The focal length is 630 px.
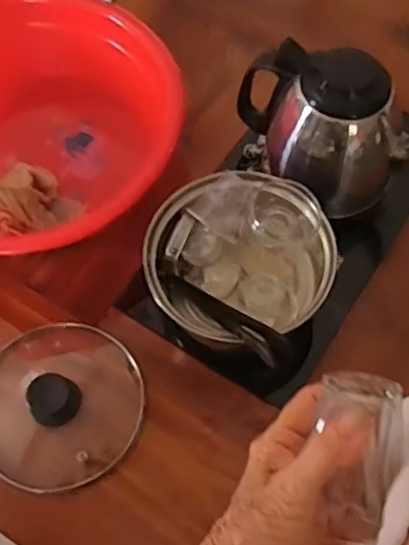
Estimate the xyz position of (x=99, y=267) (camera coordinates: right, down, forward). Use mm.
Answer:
(-109, -5, 663)

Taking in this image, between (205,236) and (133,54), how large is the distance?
0.649 feet

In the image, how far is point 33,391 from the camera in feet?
1.79

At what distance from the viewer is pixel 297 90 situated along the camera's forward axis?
22.31 inches

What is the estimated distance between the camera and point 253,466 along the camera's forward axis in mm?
341

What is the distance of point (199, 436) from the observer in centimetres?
55.9

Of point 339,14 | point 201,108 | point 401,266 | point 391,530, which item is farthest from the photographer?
point 339,14

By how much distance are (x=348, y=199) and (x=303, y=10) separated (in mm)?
308

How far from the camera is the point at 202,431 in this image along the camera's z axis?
560 millimetres

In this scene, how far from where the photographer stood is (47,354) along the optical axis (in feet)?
2.09

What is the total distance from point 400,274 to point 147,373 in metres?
0.27

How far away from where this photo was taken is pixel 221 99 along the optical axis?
28.38 inches

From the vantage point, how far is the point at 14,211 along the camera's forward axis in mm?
621

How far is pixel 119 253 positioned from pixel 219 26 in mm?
326

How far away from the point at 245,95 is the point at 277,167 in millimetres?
82

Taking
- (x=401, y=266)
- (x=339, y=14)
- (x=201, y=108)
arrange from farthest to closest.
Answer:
1. (x=339, y=14)
2. (x=201, y=108)
3. (x=401, y=266)

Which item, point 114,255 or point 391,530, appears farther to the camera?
point 114,255

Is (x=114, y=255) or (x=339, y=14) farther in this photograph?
(x=339, y=14)

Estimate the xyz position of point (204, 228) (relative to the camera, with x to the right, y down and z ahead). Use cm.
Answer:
(0.0, -3.8, 55.2)

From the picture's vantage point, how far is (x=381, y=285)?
620 mm

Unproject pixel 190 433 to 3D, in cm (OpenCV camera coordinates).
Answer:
(-1.2, 14.5, 56.0)

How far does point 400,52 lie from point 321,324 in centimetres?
34.2

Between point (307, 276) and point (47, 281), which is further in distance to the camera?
point (47, 281)
